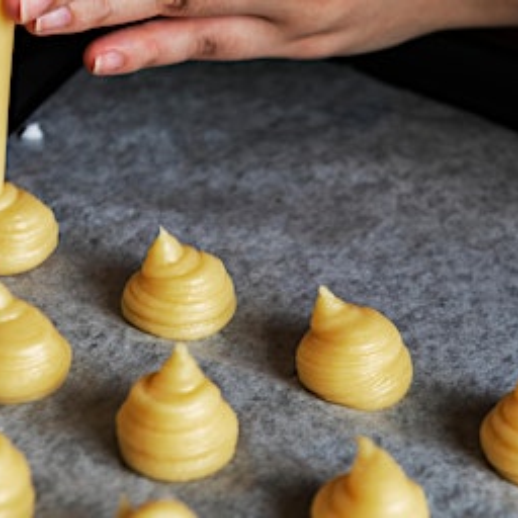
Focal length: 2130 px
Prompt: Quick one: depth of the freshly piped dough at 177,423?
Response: About 65.9 centimeters from the camera.

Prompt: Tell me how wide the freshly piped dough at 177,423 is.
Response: I'd estimate 3.7 centimeters.

